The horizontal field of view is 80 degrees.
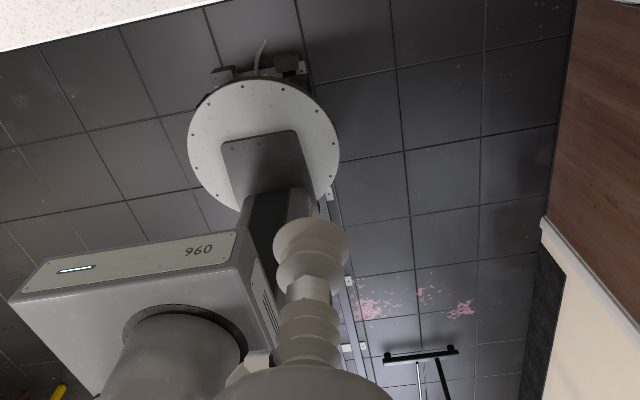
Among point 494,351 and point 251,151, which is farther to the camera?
point 494,351

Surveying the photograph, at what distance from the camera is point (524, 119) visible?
1.301 m

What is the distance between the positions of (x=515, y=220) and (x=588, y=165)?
1.319 ft

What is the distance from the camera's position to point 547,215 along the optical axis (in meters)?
1.498

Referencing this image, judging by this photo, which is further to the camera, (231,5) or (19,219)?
(19,219)

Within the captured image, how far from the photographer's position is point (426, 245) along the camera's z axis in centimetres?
160.1

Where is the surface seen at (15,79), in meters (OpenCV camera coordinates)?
(-0.976, -0.386, 1.233)

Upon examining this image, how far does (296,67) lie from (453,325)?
1.437m

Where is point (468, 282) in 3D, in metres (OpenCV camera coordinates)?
(0.663, 0.368, 1.717)

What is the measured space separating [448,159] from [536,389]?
53.02 inches

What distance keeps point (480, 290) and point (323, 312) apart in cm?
184.2

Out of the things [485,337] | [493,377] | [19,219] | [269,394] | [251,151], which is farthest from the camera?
[493,377]

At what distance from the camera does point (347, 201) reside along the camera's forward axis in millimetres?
1483

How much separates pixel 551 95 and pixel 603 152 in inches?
10.48

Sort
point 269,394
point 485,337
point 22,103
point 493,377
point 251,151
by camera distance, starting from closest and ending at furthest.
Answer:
point 269,394
point 251,151
point 22,103
point 485,337
point 493,377

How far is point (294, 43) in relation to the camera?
46.10 inches

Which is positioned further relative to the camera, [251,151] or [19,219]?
[19,219]

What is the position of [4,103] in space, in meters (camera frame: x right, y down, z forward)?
(-1.047, -0.320, 1.276)

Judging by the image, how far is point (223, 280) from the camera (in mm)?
438

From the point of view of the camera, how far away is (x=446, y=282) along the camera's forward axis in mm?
1717

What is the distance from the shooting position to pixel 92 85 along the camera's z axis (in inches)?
48.91

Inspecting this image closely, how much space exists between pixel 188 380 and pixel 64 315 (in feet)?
0.641

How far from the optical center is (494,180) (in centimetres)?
143.1
